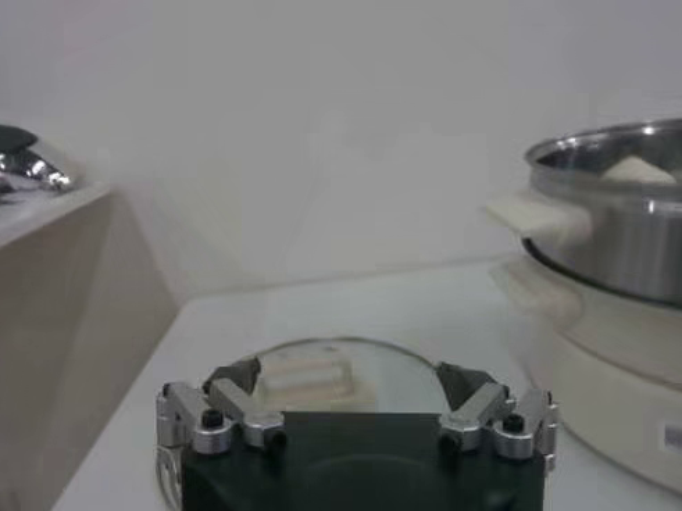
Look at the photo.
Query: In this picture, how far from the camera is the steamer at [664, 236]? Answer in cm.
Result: 25.6 centimetres
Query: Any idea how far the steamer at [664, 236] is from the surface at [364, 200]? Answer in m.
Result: 0.461 metres
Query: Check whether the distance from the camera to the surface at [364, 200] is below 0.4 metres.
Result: Nope
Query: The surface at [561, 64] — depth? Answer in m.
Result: 0.626 metres
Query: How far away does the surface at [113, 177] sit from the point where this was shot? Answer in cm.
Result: 66.3 centimetres
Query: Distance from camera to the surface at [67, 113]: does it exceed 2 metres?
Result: Nope
